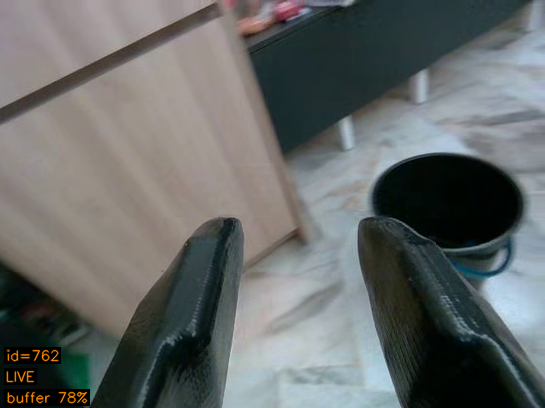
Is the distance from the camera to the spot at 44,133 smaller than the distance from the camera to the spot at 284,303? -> yes
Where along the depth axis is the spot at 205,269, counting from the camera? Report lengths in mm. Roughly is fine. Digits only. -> 68
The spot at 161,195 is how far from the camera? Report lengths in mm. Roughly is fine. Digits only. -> 737
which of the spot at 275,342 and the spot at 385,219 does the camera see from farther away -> spot at 275,342
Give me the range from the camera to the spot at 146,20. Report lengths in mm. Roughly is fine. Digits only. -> 564
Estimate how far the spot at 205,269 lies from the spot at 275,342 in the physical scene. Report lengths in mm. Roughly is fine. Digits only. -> 889
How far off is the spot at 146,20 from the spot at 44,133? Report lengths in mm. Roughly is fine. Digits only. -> 250
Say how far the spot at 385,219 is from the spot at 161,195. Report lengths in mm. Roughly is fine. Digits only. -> 698
